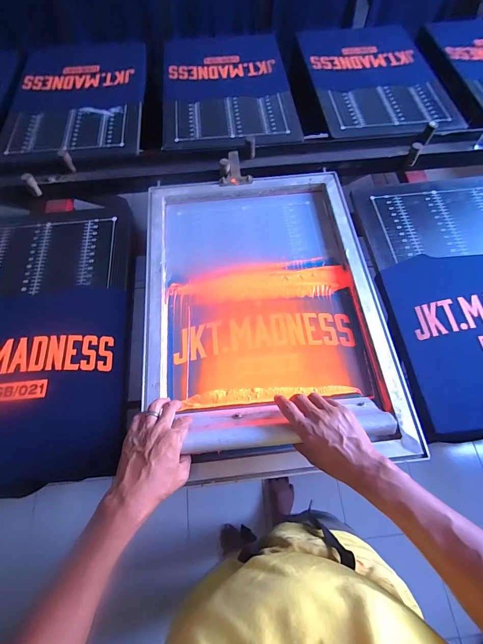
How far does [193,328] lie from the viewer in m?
0.621

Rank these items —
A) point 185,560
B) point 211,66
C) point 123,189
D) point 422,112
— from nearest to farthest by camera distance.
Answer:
point 123,189
point 422,112
point 211,66
point 185,560

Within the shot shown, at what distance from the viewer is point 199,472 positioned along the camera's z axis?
0.480 m

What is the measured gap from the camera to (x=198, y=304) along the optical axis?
0.643 meters

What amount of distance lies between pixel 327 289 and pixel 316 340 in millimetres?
119

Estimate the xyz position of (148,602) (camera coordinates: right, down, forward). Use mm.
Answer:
(-319, 962, 1050)

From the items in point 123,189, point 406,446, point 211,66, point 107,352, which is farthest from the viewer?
point 211,66

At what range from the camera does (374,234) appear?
2.362 ft

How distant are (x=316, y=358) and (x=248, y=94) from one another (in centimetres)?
84.7

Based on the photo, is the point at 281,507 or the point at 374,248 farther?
the point at 281,507

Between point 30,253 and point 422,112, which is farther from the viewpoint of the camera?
point 422,112

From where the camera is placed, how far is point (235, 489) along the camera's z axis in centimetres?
121.0

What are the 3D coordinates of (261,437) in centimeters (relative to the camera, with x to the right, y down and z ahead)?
(2.9, 16.6, 43.8)

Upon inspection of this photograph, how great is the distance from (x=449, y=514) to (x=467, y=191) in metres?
0.754

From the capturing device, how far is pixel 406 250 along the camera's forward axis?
0.693 metres

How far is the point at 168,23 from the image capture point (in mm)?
1378

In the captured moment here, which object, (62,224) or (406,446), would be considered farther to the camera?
(62,224)

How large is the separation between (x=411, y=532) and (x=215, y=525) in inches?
40.56

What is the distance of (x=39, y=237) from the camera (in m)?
0.715

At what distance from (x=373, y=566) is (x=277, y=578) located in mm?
172

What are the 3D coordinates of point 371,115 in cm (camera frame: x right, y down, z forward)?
(37.5, -59.6, 88.6)

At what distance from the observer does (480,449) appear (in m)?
1.248

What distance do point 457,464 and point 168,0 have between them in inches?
91.88
